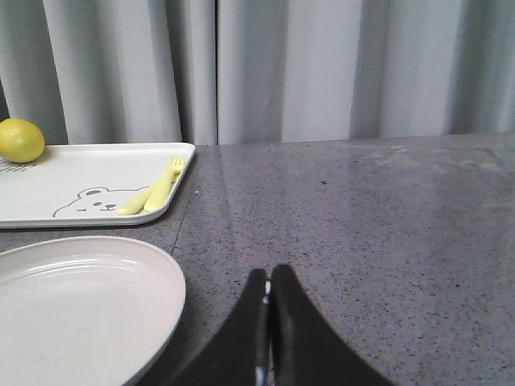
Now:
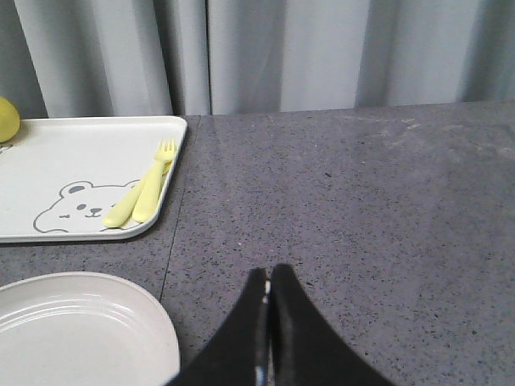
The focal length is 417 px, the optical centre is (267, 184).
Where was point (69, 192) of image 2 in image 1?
[87, 194]
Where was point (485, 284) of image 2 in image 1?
[468, 253]
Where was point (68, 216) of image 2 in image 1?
[85, 210]
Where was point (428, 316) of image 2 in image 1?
[415, 274]
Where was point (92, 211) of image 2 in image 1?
[107, 207]
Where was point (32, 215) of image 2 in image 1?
[52, 209]
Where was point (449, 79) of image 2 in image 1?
[433, 114]
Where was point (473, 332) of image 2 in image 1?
[457, 285]
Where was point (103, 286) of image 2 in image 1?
[117, 248]
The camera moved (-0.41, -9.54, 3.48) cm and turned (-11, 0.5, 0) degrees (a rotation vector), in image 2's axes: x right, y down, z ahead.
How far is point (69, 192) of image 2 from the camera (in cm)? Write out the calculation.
Same point in image 1: (87, 194)
Lens distortion: small
With the camera's turn undone = (87, 194) rotated by (11, -0.5, 0) degrees = (80, 113)
Shift in y = 113 - 192 = -79 px
Pixels from centre = 113 - 184 = -71 px
Depth = (focal length * move down - pixels from centre * move ahead) / shift = (417 * (-9.54) - (-71) * 3.48) / (-79) = (-3978.18 - (-247.08)) / (-79) = -3731.1 / (-79) = 47.2 cm
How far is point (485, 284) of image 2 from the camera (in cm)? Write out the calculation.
Same point in image 1: (468, 253)
Lens distortion: small
With the camera's turn undone = (468, 253) rotated by (11, -0.5, 0) degrees = (461, 172)
Shift in y = 172 - 284 = -112 px
Pixels from centre = 172 - 184 = -12 px
Depth = (focal length * move down - pixels from centre * move ahead) / shift = (417 * (-9.54) - (-12) * 3.48) / (-112) = (-3978.18 - (-41.76)) / (-112) = -3936.42 / (-112) = 35.1 cm
